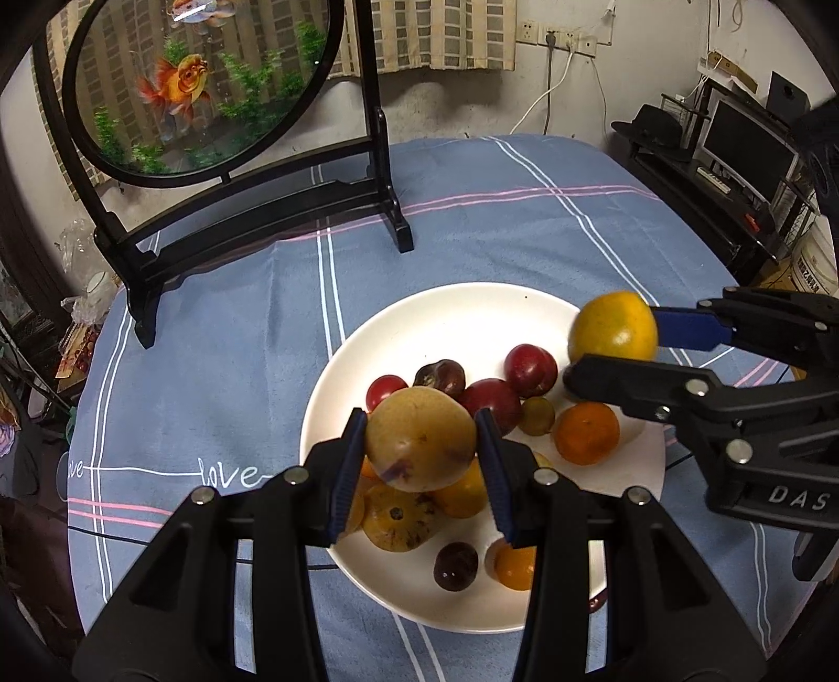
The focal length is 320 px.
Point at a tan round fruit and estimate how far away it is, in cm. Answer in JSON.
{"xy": [420, 436], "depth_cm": 10.1}
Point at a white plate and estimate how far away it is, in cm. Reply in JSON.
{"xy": [473, 325], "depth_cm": 26.1}
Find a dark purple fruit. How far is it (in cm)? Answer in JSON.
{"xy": [455, 567], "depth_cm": 14.6}
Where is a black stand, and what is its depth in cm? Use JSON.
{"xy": [144, 273], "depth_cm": 29.4}
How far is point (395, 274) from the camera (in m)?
0.326
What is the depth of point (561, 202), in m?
0.365
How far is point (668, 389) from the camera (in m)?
0.073
